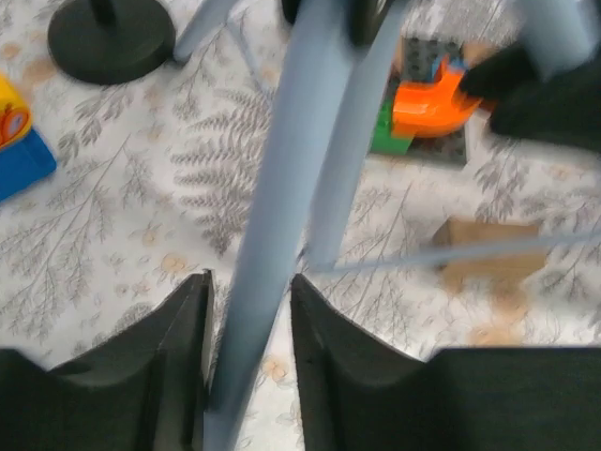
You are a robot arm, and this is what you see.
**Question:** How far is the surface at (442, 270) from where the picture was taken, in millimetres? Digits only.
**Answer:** 322

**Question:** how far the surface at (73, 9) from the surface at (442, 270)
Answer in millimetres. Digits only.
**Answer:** 368

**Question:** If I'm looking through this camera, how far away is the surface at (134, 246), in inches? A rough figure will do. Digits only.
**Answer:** 12

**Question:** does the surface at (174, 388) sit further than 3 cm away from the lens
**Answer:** yes

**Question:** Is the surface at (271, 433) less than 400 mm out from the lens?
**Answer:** yes

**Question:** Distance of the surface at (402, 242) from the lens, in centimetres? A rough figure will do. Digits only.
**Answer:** 33

